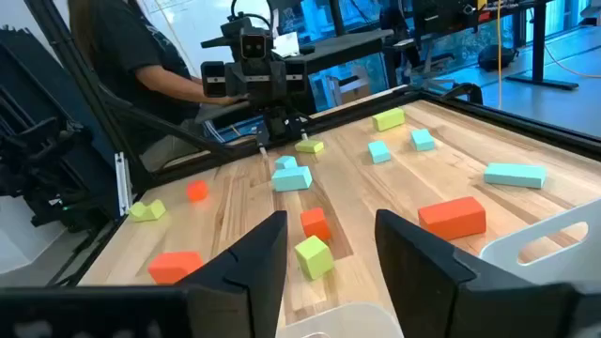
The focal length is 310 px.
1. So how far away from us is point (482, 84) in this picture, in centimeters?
~334.7 centimeters
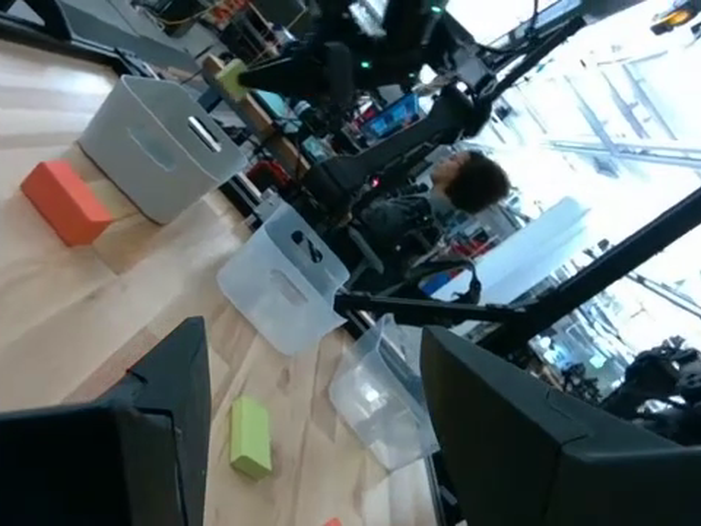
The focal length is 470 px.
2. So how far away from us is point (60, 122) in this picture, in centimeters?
~45.5 centimeters
